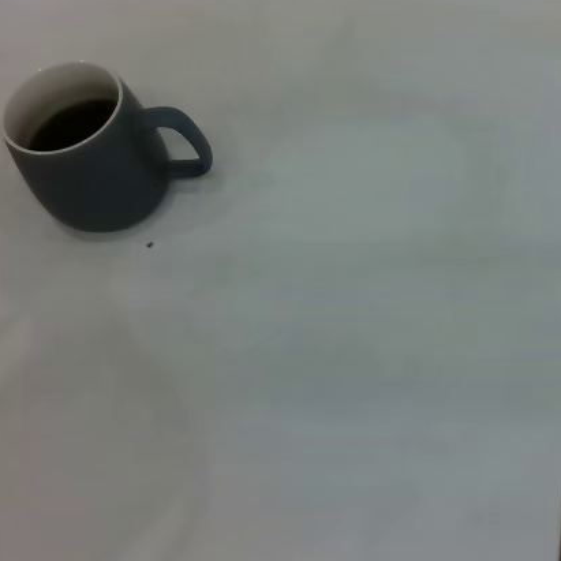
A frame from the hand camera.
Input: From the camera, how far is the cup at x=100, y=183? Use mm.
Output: 553 mm.
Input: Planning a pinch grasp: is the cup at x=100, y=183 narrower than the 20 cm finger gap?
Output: Yes.
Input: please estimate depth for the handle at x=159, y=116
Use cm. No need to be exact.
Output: 56 cm.
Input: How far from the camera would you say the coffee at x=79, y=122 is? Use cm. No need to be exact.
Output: 60 cm.
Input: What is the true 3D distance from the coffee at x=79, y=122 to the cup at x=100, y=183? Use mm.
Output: 71 mm.
